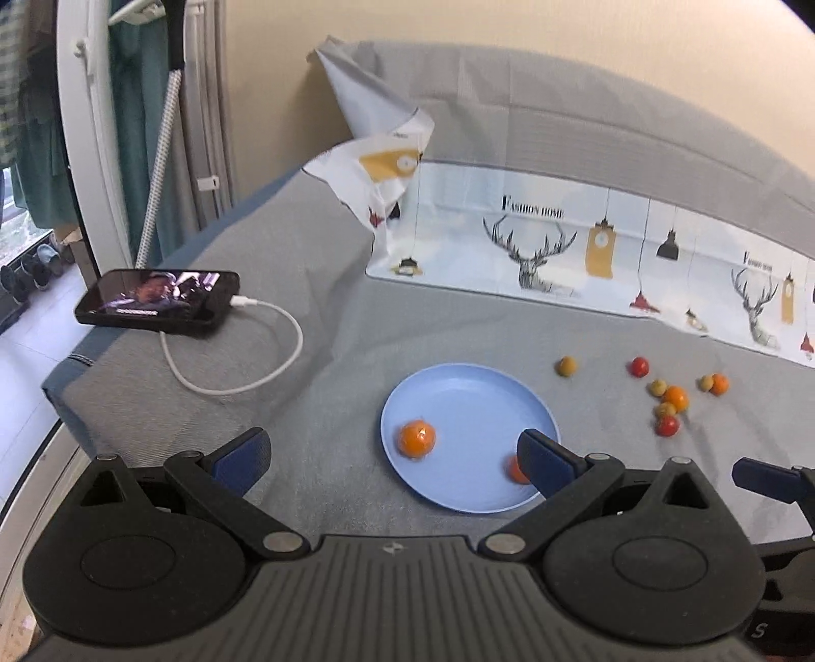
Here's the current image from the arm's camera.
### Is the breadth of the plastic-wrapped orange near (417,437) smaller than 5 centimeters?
Yes.

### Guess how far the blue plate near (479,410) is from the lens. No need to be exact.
It's about 43 centimeters away.

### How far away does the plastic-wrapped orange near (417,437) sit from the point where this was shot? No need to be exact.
Around 37 centimeters.

